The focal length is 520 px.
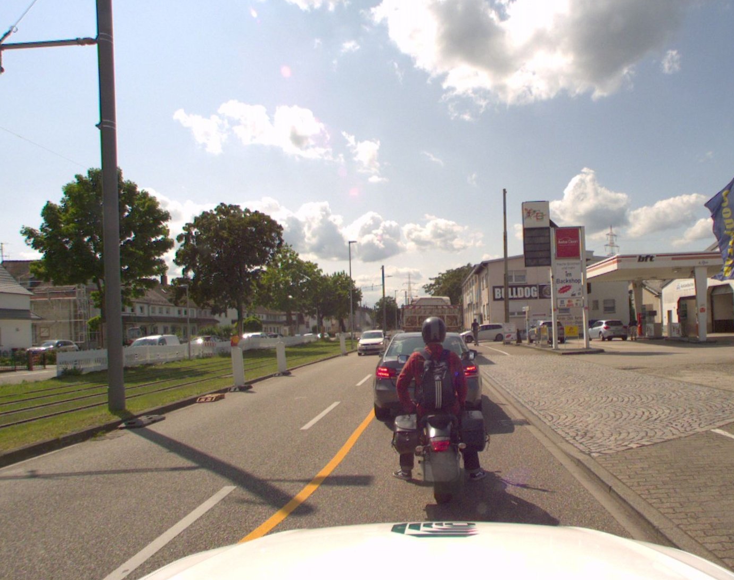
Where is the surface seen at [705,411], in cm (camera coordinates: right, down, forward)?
(521, 183, 726)

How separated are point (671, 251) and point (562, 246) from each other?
7273 mm

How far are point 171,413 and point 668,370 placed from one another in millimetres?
12607

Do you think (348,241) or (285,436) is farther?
(348,241)

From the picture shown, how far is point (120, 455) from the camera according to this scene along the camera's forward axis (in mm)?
7242

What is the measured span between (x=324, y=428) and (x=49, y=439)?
4.06 m

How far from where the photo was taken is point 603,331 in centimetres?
3380

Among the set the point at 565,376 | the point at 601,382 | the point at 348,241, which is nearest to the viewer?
the point at 601,382

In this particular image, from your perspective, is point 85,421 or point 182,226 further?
point 182,226

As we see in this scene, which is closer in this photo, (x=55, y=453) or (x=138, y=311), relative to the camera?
(x=55, y=453)

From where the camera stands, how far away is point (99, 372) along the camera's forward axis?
23.9m

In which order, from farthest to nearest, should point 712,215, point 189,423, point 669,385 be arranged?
point 712,215 → point 669,385 → point 189,423

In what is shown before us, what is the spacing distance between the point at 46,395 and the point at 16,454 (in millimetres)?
10001

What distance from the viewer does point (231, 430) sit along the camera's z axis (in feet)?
27.7

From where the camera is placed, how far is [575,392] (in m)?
10.3

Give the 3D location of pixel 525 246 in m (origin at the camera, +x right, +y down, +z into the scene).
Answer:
(7.92, -2.13, 24.93)

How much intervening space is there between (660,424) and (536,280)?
4330cm

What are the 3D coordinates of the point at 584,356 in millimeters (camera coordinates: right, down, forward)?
(9186, 2727, 20581)

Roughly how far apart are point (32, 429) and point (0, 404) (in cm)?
569

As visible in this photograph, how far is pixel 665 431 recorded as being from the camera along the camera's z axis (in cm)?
626

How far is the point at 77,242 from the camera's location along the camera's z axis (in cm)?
2463

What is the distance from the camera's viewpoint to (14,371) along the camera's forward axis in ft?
102

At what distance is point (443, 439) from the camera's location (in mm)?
4272
